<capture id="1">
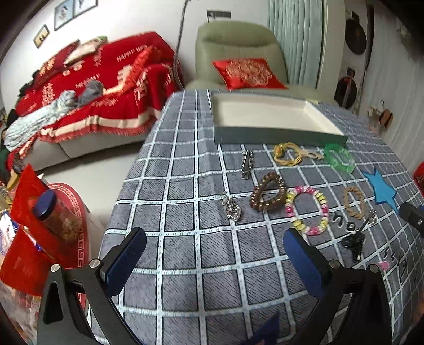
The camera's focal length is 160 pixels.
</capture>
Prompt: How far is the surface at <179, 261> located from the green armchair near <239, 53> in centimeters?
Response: 140.3

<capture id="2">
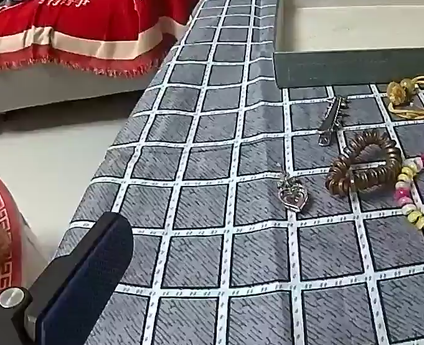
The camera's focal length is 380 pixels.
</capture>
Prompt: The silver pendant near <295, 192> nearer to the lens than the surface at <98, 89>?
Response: Yes.

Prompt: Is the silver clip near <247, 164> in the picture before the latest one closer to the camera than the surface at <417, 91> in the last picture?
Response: Yes.

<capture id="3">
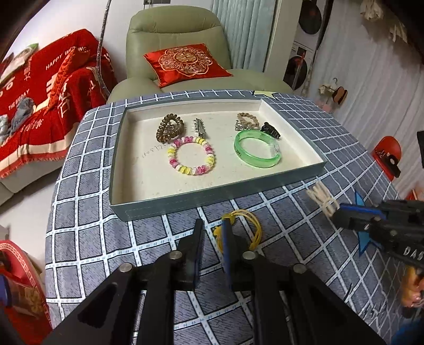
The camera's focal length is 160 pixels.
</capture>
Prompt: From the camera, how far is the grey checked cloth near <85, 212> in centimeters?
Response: 15.3

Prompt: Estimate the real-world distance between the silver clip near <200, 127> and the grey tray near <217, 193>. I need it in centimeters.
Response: 13.8

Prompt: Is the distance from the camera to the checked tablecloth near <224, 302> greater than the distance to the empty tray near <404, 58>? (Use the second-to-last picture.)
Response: No.

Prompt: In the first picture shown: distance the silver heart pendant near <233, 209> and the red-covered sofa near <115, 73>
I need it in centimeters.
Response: 162.6

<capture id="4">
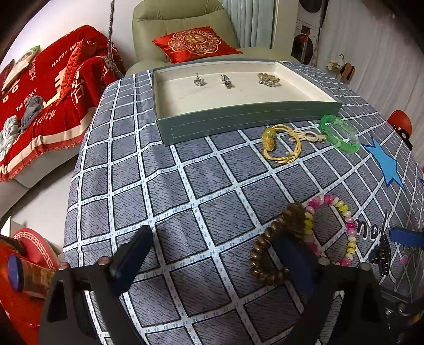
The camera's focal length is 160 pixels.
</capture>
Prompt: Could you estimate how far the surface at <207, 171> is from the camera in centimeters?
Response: 15.1

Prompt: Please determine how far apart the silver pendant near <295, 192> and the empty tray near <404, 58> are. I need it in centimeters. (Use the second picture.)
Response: 16.3

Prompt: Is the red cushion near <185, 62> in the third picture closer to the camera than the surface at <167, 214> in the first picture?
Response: No.

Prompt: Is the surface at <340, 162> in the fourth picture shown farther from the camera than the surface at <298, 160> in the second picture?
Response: No.

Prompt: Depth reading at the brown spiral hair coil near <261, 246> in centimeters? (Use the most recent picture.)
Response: 10.5

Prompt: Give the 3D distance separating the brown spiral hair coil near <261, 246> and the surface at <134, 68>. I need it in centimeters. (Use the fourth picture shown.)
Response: 81.7

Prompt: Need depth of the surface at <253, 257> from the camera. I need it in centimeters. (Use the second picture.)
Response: 21.5

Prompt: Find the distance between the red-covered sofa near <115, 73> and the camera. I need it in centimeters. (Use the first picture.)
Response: 105.0

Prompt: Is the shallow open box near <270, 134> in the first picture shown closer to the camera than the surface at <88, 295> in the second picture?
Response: No.

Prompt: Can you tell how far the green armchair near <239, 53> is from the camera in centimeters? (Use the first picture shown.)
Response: 99.5

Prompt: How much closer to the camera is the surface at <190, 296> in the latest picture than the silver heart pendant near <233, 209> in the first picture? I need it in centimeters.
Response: 8.7

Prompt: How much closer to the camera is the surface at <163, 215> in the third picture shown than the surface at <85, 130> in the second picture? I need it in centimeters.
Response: 120.1

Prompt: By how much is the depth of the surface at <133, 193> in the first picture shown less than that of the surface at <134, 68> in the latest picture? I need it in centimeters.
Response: 35.5

